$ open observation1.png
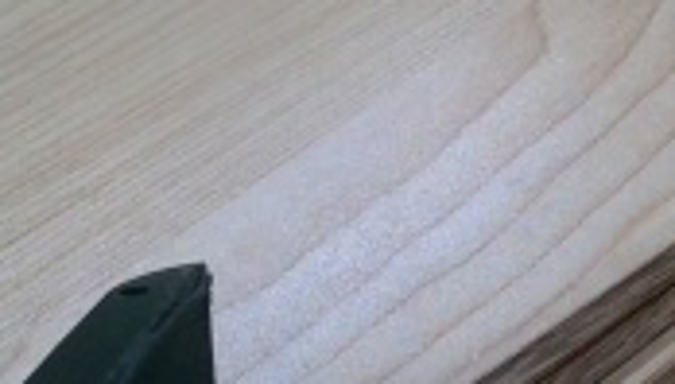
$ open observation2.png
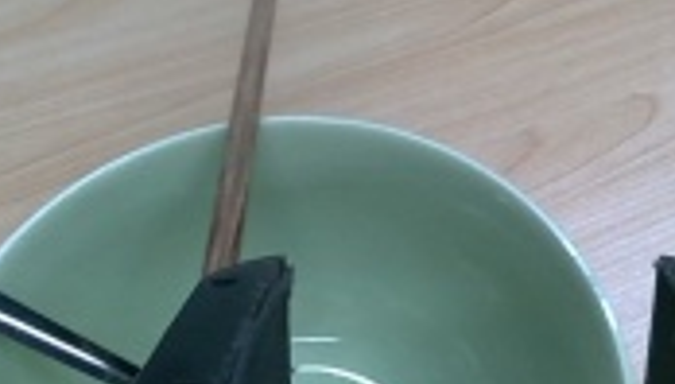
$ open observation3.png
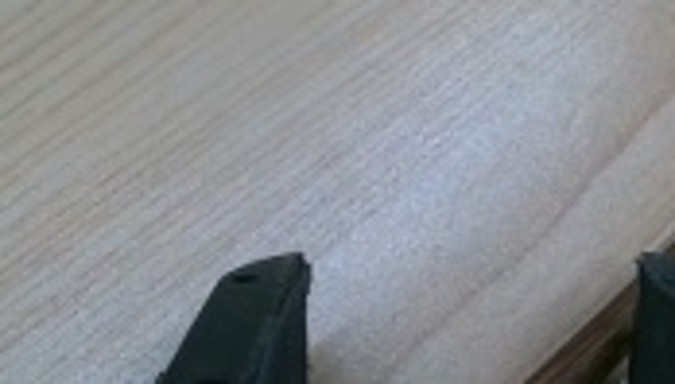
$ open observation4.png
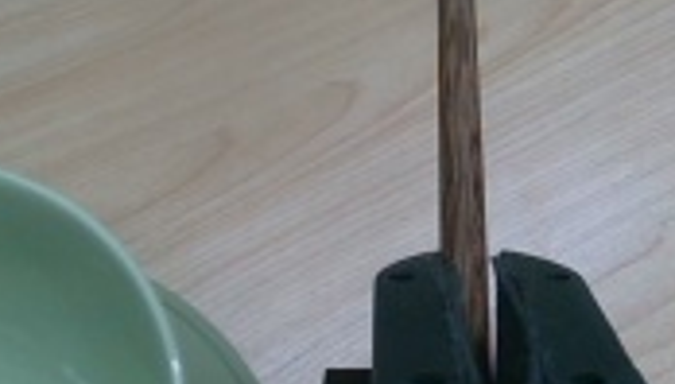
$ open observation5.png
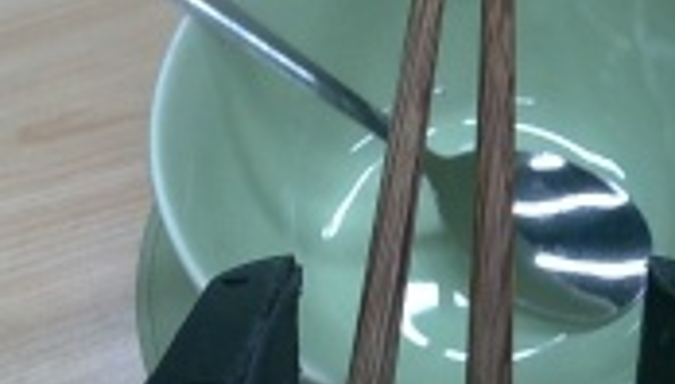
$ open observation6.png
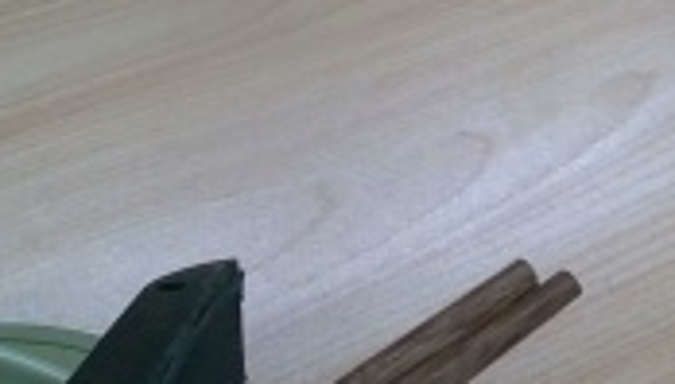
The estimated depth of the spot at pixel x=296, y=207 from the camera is 20 cm.
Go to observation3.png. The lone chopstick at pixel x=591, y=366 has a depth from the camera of 11 cm.
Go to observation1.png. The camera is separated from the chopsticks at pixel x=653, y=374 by 15 cm.
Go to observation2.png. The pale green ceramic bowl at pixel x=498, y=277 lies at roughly 17 cm from the camera.
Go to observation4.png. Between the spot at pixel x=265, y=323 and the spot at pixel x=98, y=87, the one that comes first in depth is the spot at pixel x=265, y=323.
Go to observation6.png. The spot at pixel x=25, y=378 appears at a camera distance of 11 cm.
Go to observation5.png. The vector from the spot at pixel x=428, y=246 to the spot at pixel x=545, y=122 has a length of 4 cm.
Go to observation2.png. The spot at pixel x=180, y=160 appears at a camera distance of 17 cm.
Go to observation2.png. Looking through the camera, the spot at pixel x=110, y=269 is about 17 cm away.
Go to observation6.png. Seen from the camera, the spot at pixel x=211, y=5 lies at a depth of 22 cm.
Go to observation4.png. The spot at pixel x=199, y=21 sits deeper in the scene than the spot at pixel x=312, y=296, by 6 cm.
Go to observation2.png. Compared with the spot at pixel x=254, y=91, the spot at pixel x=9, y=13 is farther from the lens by 13 cm.
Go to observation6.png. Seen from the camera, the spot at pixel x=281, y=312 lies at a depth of 19 cm.
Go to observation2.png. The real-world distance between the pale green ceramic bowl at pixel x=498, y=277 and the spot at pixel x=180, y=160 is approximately 7 cm.
